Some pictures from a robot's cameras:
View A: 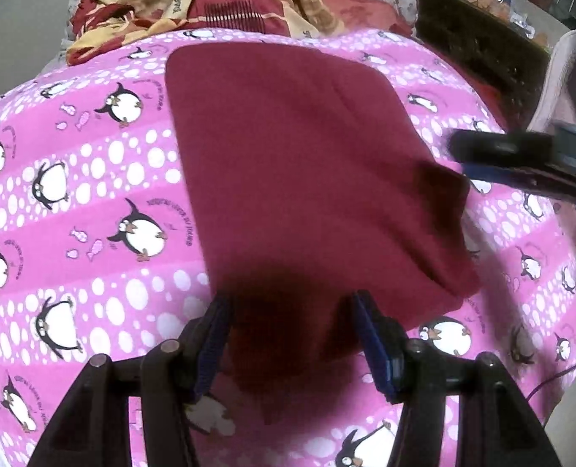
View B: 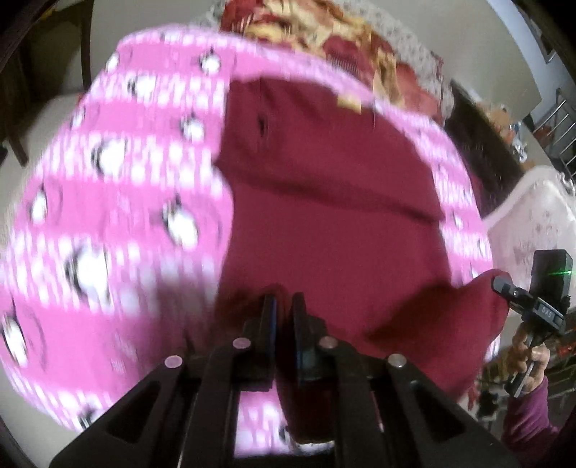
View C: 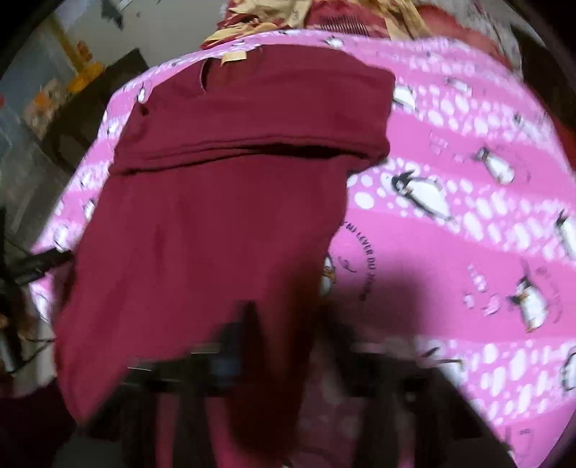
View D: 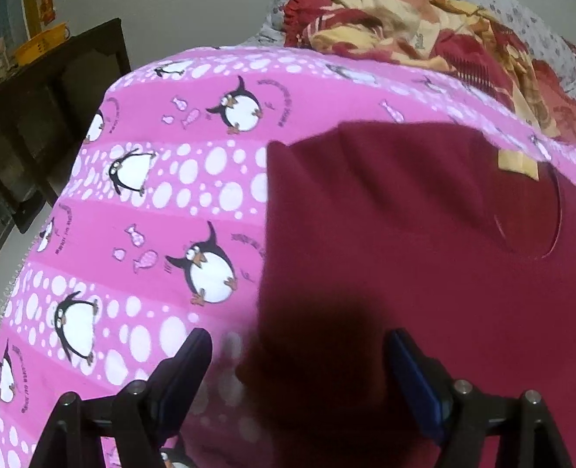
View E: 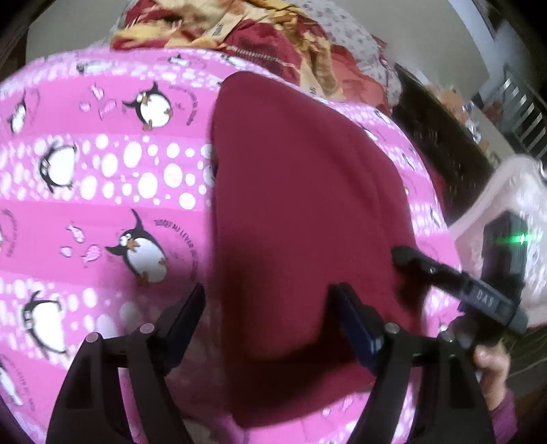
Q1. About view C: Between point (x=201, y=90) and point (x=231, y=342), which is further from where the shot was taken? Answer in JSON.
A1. {"result": "point (x=201, y=90)"}

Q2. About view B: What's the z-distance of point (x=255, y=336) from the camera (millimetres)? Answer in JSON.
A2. {"result_mm": 83}

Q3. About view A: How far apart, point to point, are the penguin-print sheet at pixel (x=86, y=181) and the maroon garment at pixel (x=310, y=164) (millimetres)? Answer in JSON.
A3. {"result_mm": 209}

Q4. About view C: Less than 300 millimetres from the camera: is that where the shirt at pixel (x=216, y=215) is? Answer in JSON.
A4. {"result": true}

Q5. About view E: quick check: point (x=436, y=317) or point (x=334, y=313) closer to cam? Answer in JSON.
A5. {"result": "point (x=334, y=313)"}

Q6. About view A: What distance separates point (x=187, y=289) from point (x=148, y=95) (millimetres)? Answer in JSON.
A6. {"result_mm": 191}

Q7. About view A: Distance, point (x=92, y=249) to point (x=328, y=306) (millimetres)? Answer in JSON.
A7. {"result_mm": 194}

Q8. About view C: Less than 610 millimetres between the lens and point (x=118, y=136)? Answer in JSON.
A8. {"result": true}

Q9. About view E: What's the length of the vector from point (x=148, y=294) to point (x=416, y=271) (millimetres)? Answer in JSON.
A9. {"result_mm": 212}

